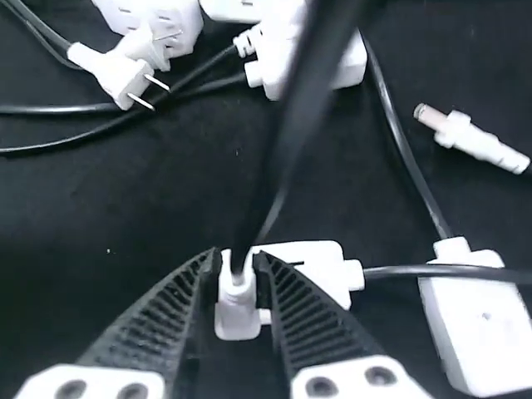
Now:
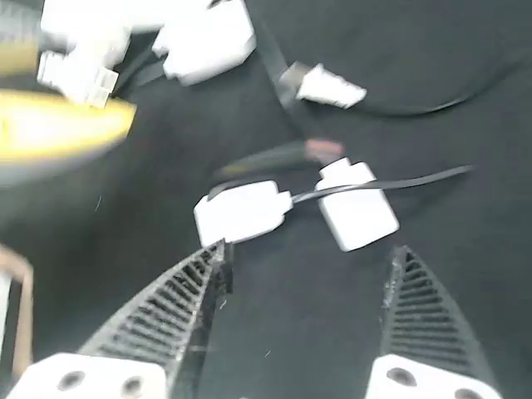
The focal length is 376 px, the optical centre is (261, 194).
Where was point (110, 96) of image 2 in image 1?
[168, 97]
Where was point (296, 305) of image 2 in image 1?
out of view
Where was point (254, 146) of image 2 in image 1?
[350, 205]
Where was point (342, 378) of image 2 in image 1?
out of view
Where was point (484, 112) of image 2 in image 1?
out of view
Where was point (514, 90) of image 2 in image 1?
out of view
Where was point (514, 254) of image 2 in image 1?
out of view
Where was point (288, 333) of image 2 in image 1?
out of view
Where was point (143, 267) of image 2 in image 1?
hidden
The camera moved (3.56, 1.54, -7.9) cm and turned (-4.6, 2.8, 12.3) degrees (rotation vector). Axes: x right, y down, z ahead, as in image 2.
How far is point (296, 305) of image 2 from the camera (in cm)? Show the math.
In image 1: out of view, so can't triangulate
Estimated depth ≈ 24.1 cm
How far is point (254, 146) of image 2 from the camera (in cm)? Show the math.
In image 1: (350, 205)
Lens distortion: small
Without the rotation = (350, 205) rotated by (4.6, -2.8, -12.3) degrees = (328, 158)
Parallax in x = 328 − 254 = 74 px
Pixels from centre = 328 − 261 = 67 px
Depth = (focal length × move right − pixels from centre × move ahead) / parallax = (376 × 3.56 − 67 × (-7.9)) / 74 = (1338.56 − (-529.3)) / 74 = 1867.86 / 74 = 25.2 cm
